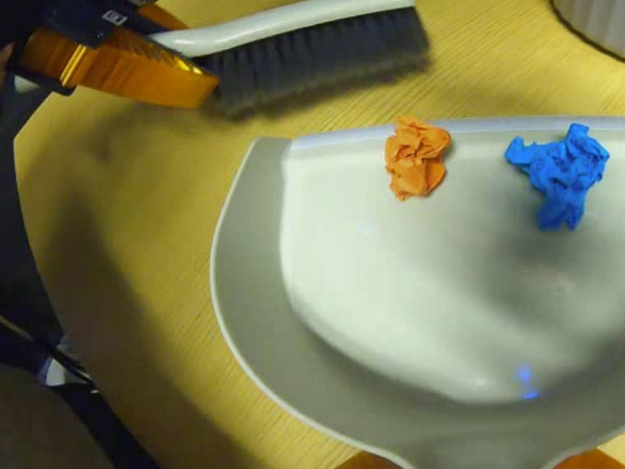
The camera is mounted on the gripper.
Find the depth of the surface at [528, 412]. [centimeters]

11.5 centimeters.

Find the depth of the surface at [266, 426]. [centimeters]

20.1 centimeters.

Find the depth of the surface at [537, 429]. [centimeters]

10.3 centimeters.

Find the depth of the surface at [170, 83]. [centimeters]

20.4 centimeters.

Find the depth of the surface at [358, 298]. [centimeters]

17.4 centimeters.

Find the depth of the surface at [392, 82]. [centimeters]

26.6 centimeters.

